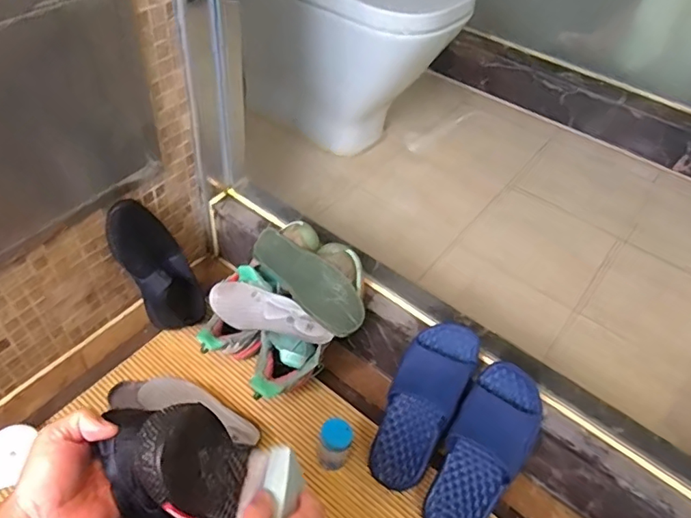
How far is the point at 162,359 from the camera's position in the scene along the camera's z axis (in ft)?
3.219

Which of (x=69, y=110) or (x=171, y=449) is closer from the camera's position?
(x=171, y=449)

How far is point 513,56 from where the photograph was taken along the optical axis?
66.69 inches

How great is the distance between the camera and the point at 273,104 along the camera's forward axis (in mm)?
1326

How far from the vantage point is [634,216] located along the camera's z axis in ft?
4.590

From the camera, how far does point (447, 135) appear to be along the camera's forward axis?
64.01 inches

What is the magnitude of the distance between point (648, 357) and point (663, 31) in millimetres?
973

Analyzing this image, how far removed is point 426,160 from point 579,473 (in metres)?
0.940

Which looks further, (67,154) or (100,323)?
(100,323)

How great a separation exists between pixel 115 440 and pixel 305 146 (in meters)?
1.067

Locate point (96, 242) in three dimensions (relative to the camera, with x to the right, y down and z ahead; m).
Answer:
(-0.437, -0.029, 0.893)

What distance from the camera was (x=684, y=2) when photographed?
4.801ft

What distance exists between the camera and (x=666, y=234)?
52.93 inches

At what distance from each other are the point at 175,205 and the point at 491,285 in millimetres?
690

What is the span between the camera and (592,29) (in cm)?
158.7

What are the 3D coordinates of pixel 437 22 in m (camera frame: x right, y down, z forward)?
(0.210, -0.549, 1.234)

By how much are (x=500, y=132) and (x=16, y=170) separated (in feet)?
4.438

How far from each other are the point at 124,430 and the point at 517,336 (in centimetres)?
84.4

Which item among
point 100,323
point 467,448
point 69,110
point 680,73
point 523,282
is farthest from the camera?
point 680,73

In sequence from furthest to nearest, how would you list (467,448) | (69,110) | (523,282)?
(523,282) → (467,448) → (69,110)

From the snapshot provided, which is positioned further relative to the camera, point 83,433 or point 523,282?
point 523,282

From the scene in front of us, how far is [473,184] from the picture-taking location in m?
1.471

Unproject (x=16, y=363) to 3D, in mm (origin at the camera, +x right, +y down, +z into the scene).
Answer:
(-575, 183, 880)
